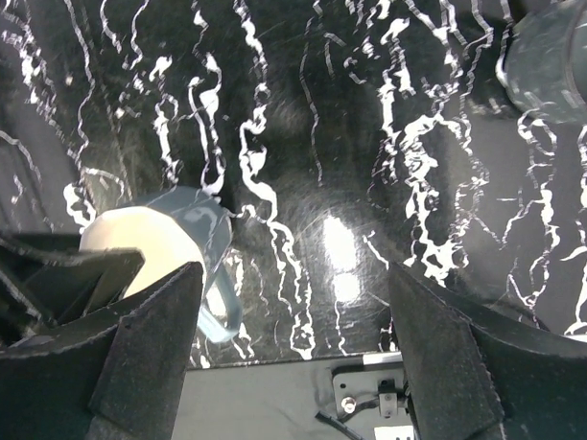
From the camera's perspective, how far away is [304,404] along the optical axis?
38.3 centimetres

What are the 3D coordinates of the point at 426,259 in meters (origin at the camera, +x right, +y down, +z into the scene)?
(0.119, 0.035, 0.336)

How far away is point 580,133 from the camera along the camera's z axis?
297 mm

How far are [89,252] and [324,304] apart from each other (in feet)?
0.70

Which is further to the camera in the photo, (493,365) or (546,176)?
(546,176)

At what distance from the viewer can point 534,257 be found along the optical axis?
1.074 ft

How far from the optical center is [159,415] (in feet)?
0.34

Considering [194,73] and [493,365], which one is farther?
[194,73]

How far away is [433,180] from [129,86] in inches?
10.53

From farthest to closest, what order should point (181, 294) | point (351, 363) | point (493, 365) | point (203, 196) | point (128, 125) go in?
point (351, 363) → point (128, 125) → point (203, 196) → point (181, 294) → point (493, 365)

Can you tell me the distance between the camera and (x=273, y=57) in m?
0.30

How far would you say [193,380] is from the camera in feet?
1.27

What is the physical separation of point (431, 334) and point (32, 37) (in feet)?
1.24

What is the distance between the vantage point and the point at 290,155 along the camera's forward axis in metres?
0.32

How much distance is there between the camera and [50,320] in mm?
171

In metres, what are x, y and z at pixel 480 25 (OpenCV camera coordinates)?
(0.142, -0.149, 0.283)

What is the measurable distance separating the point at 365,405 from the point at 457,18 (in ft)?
1.16

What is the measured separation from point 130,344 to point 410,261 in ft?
0.95

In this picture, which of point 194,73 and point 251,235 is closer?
point 194,73

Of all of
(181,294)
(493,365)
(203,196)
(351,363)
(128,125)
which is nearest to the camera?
(493,365)

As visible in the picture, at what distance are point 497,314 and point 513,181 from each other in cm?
26.4

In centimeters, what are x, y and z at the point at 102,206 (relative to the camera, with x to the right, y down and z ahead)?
(-17.6, -1.2, 34.6)

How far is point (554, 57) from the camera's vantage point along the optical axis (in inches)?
8.55
